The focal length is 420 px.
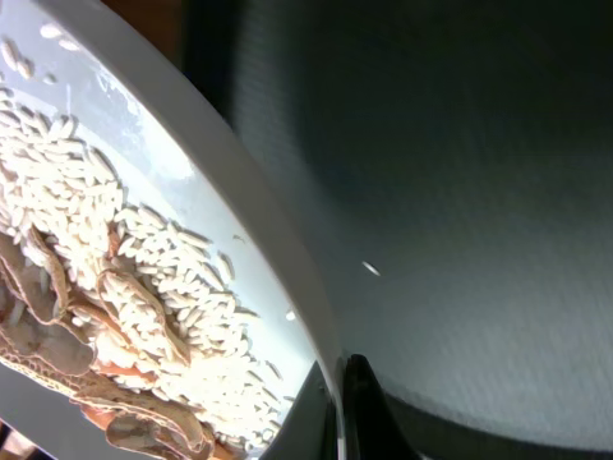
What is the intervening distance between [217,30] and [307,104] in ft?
0.169

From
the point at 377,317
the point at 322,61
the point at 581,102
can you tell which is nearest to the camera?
the point at 581,102

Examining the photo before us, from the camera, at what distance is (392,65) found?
17.1cm

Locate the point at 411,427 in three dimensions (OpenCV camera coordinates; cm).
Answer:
(7.0, 13.1, 26.9)

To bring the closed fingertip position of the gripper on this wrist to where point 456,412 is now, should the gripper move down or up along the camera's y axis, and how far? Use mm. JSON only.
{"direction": "down", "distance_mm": 78}

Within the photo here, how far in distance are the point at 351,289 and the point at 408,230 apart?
50mm

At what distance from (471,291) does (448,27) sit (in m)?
0.124

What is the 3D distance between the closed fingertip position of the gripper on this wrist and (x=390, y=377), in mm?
174

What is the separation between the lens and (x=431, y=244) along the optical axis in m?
0.201

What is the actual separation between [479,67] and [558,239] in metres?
0.084

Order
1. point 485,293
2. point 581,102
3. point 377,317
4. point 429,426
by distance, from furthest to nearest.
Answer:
point 429,426 → point 377,317 → point 485,293 → point 581,102

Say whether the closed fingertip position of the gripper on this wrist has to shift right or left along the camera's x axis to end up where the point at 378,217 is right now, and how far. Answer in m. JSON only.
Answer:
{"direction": "right", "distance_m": 0.028}

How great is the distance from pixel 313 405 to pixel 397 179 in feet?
0.460

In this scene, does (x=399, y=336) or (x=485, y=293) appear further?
(x=399, y=336)

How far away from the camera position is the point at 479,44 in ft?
0.506

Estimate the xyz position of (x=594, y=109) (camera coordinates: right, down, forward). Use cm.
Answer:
(11.1, -4.7, 14.8)

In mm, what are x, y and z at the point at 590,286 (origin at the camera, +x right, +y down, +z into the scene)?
(132, 26, 179)

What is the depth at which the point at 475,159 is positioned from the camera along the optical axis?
0.174m

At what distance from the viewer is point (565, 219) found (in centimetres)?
17.0

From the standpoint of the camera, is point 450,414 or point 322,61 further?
point 450,414

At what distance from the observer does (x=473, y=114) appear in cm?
16.7

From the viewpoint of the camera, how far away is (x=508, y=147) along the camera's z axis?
16.7 cm

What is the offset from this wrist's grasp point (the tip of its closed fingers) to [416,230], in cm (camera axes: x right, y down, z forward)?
(4.6, -3.4, 10.6)

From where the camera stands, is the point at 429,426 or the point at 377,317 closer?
the point at 377,317

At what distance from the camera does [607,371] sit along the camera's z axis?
19.5 centimetres

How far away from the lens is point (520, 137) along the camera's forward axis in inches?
6.43

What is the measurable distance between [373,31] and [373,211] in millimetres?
82
